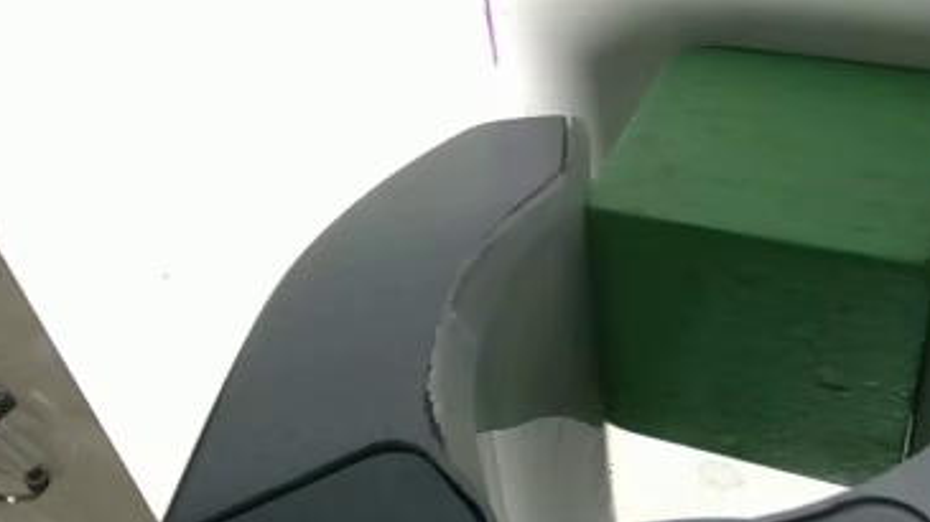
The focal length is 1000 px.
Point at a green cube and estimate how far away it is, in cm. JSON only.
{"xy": [765, 204], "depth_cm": 10.8}
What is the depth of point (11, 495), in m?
2.580
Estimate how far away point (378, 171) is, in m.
0.187
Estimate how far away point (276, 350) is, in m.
0.086
